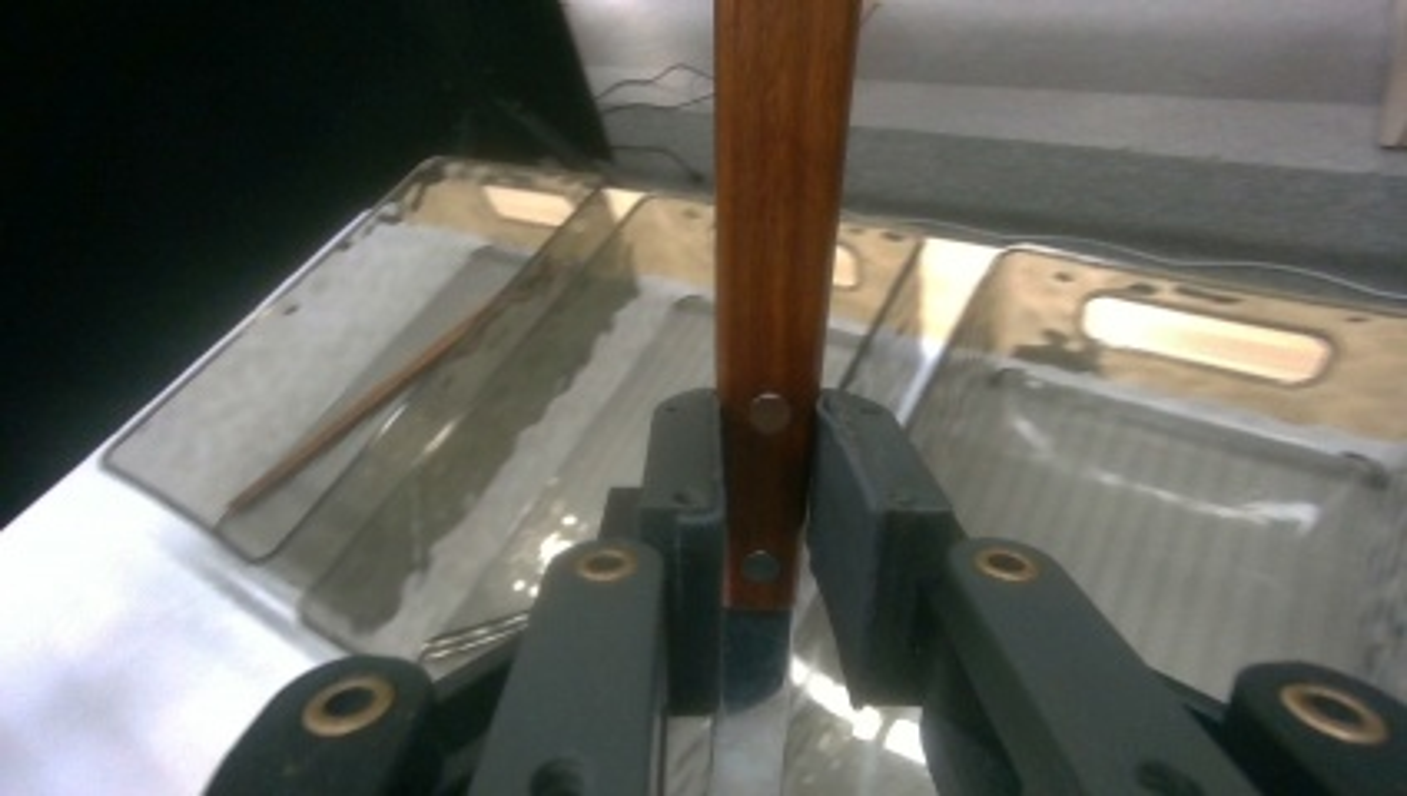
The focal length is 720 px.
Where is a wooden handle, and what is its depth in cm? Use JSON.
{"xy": [758, 396], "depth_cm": 8.9}
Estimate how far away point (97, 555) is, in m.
0.429
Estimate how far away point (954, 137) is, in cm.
160.7
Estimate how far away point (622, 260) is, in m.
0.413
